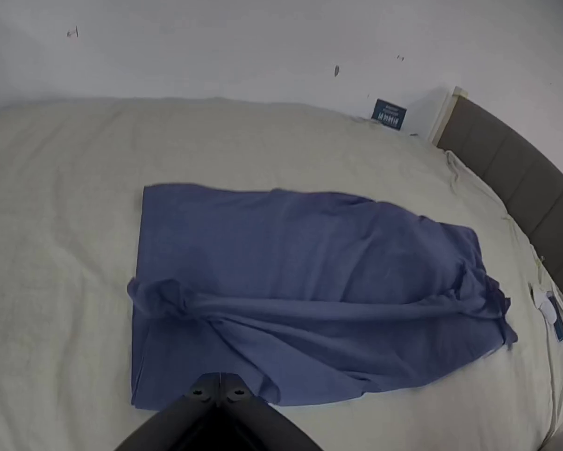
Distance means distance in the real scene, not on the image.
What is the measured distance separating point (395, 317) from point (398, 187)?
1.268 feet

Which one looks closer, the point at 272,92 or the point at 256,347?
the point at 256,347

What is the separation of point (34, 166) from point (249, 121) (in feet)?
1.76

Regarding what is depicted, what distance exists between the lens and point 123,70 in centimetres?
74.0

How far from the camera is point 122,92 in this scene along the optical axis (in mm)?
786

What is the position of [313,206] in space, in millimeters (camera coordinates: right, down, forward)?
(51, -30, 423)

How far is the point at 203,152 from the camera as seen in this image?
49.5 cm

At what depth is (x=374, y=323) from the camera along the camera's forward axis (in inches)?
11.66

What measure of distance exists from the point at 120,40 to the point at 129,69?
0.391ft

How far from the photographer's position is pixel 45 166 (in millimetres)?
350

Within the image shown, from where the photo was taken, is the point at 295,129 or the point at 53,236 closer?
the point at 53,236

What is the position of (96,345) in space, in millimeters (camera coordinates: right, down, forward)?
(-169, 111, 185)

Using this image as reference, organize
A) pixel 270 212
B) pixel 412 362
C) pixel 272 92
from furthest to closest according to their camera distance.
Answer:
pixel 272 92
pixel 270 212
pixel 412 362

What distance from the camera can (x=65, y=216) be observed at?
0.28 m

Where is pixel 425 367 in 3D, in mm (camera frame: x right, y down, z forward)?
(190, 165, 274)

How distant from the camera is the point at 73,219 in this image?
28.2cm

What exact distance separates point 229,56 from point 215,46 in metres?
0.06

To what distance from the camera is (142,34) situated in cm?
68.2

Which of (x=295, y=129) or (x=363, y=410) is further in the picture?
(x=295, y=129)

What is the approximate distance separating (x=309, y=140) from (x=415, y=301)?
0.48 m

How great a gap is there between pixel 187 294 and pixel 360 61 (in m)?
1.10

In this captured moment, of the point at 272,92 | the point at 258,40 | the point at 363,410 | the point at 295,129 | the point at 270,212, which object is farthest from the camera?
the point at 272,92

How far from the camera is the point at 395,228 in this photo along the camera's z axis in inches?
17.20
